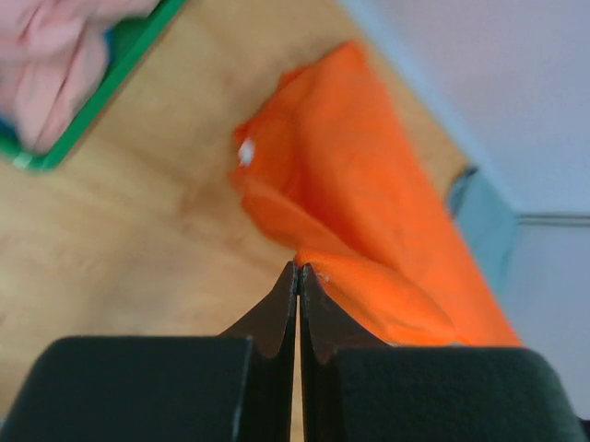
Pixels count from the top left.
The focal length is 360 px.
Query: Which has the larger distance to the camera, point <172, 109> or point <570, 341>? Return JSON.
Result: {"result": "point <570, 341>"}
Query: Which has the larger distance to the camera, point <356, 41> or point <564, 325>? Return JSON.
Result: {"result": "point <564, 325>"}
Query: Which has the larger distance to the camera, point <81, 150> or point <373, 59>? Return JSON.
Result: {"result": "point <373, 59>"}
Query: What is the distance between point <570, 341> and point <356, 41>, measured point to point in centimeters? Return JSON.
Result: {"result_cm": 77.6}
Query: depth from camera for point <509, 60>
(in centimeters) Return JSON.
Result: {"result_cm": 58.6}
Query: how far apart point <373, 59> and point <81, 150>
(in centimeters) Return JSON.
Result: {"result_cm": 49.9}
